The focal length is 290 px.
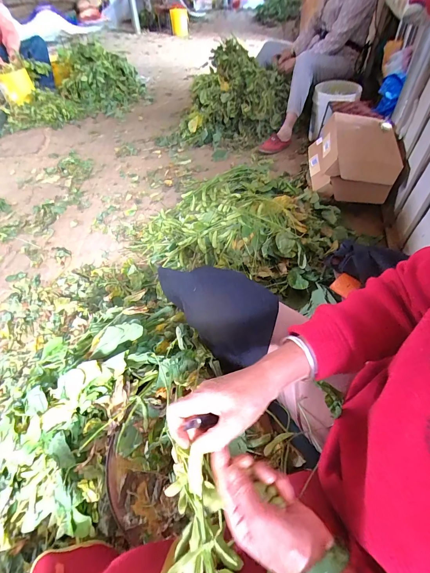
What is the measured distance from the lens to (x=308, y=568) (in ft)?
0.76

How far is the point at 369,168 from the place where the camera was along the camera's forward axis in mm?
1114

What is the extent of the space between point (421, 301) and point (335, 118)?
3.799 feet

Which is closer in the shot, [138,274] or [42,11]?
[138,274]

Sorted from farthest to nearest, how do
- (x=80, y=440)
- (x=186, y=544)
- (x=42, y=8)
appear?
1. (x=42, y=8)
2. (x=80, y=440)
3. (x=186, y=544)

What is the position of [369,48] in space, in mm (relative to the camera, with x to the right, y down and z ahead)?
(767, -1181, 1415)

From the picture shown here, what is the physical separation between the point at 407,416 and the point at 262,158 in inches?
58.52

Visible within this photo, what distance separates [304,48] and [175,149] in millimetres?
828

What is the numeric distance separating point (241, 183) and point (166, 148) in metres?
0.85

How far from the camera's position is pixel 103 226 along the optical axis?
1.27 meters

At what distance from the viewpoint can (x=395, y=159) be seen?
114.6cm

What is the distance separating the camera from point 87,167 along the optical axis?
1500mm

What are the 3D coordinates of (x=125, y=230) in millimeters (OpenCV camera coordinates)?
(-399, -252, 1281)

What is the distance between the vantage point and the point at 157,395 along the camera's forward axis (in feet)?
1.68

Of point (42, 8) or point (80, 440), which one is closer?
point (80, 440)

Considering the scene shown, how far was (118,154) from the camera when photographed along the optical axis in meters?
1.61

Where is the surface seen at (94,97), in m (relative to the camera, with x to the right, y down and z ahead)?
(-0.750, -1.180, 1.784)

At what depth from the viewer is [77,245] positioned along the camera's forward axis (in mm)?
1213

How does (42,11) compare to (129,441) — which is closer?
(129,441)

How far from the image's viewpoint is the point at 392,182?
1133mm

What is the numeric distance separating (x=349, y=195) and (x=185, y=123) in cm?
100.1

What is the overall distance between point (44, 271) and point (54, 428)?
0.78 m

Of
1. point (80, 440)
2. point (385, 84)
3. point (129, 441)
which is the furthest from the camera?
point (385, 84)
